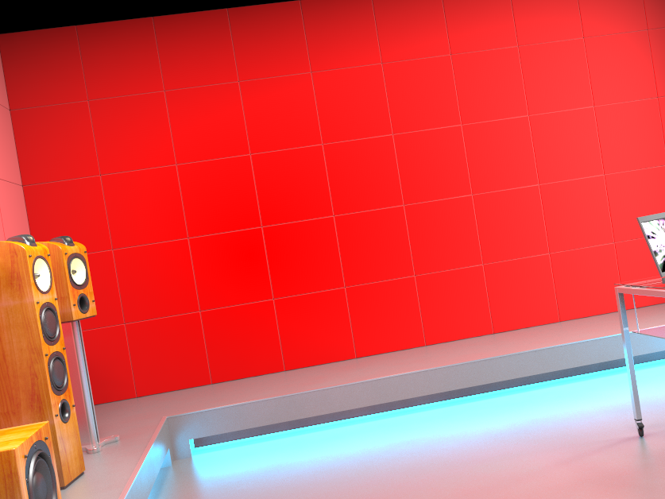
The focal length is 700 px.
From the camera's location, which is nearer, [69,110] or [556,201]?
[69,110]

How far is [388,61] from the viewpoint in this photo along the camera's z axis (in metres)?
4.92

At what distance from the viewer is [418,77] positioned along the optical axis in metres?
4.94

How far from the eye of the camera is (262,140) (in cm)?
481

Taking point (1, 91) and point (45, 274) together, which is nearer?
point (45, 274)

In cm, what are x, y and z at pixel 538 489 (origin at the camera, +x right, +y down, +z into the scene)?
(80, 93, 271)

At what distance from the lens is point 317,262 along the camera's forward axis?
15.9 feet

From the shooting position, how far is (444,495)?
280cm

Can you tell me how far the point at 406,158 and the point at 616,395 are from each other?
2080 mm

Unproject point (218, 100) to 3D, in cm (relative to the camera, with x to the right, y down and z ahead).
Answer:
(-77, -101, 478)

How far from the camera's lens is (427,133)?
4.95 m

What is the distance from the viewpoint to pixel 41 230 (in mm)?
4642

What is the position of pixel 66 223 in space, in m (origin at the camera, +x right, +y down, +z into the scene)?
(-1.75, -0.17, 4.66)

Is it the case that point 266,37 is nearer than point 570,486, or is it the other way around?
point 570,486

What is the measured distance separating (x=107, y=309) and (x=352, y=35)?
250cm

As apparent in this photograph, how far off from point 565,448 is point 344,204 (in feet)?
7.64

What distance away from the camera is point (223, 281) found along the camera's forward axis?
4.77 metres

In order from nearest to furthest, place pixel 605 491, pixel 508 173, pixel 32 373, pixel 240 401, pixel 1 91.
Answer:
pixel 605 491, pixel 32 373, pixel 240 401, pixel 1 91, pixel 508 173

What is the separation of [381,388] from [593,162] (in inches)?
93.5

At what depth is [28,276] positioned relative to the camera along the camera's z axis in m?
2.84

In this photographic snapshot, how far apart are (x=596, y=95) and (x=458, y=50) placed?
107 centimetres

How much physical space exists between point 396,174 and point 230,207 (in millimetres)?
1172

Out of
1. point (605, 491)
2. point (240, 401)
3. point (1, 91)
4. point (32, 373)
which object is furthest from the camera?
point (1, 91)
